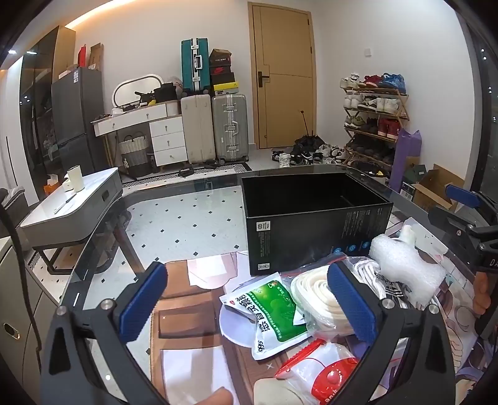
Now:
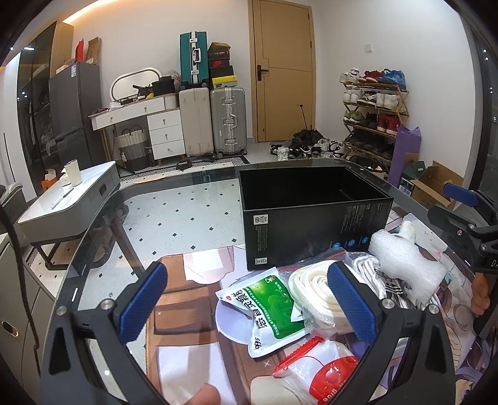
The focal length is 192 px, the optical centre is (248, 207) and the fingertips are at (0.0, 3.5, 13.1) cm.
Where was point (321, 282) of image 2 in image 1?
[323, 286]
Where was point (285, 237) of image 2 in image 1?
[287, 243]
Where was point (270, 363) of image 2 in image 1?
[273, 365]
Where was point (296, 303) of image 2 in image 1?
[298, 307]
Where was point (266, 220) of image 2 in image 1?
[268, 226]
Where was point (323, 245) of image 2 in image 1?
[324, 250]
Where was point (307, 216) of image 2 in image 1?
[308, 222]
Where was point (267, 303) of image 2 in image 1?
[270, 307]
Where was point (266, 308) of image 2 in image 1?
[269, 312]
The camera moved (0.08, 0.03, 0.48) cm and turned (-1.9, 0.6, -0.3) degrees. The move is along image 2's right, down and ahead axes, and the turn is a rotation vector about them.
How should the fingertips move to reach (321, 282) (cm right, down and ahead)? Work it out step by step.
Same point in image 1: (323, 286)
Lens distortion: too large to triangulate
Depth: about 14.2 cm
Right of the camera: about 6.1 cm
Down from the camera: about 6.2 cm
Offset = (right, down, depth) - fingertips = (6.1, 6.2, 14.2) - (0.0, 3.5, 13.1) = (6.1, 2.7, 1.1) cm
Between the fingers? no
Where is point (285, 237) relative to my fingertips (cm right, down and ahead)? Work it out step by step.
Same point in image 1: (287, 243)
Lens distortion: small
With the camera's turn undone = (287, 243) rotated by (1.9, -0.6, 0.3) degrees = (285, 237)
Shift in x = 285 - 285 = 0 px, too small to triangulate
Depth: about 18.2 cm
Right of the camera: about 3.6 cm
Down from the camera: about 3.0 cm
Offset = (right, down, depth) - fingertips = (3.6, 3.0, 18.2) - (0.0, 3.5, 13.1) = (3.6, -0.5, 5.1) cm
Between the fingers? no
